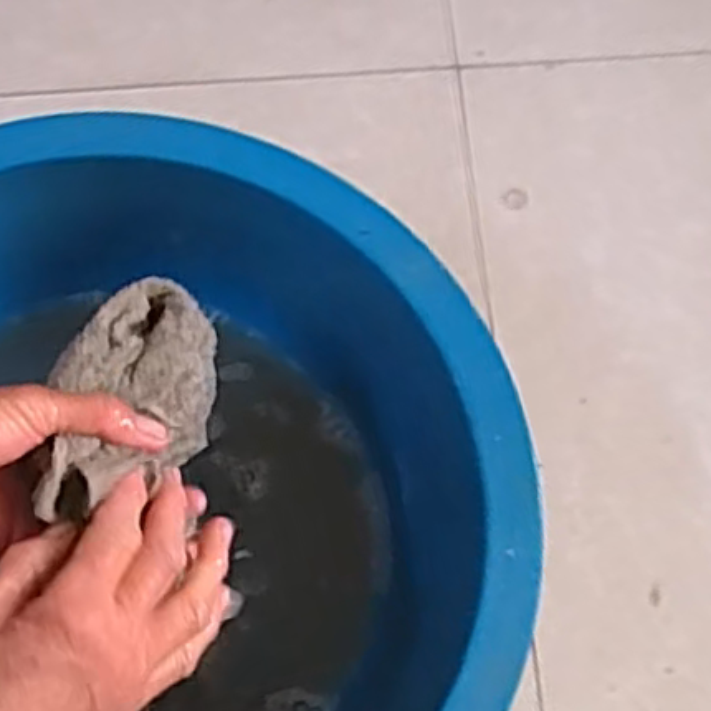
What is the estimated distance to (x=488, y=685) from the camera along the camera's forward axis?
0.437 metres

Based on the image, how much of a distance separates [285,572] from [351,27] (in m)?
0.352

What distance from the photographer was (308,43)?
67.0 cm

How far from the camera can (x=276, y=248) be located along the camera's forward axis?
1.751 feet

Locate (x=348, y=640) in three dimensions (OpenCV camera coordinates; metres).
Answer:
(-0.005, 0.148, 0.524)

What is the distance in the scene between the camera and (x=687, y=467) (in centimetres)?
59.2

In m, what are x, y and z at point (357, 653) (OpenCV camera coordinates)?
(0.000, 0.153, 0.518)

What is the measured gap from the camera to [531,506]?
0.468 metres

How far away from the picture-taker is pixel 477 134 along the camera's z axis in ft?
2.180

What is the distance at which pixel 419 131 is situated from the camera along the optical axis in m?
0.658

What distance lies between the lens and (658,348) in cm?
62.1

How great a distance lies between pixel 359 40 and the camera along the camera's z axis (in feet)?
2.207

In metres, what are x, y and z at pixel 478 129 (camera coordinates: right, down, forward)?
(0.072, -0.137, 0.665)
